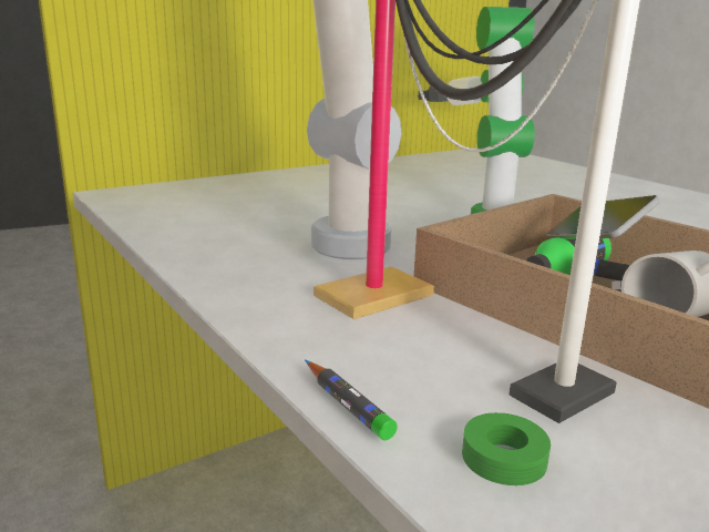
Where along the depth axis is the marker at [355, 401], counting from the camera? About 529 mm
Where along the depth axis is the phone at [613, 217], counting from the camera? About 750 mm
Where along the depth axis is the surface at [475, 294], counting from the camera? About 739 mm
Where along the depth axis is the surface at [24, 481], counting from the camera? About 1459 mm
Where along the depth axis is the surface at [493, 239], counting from the camera? About 888 mm
Where along the depth axis is the surface at [610, 286], counting from the camera? About 818 mm
The surface at [553, 324] — depth? About 667 mm
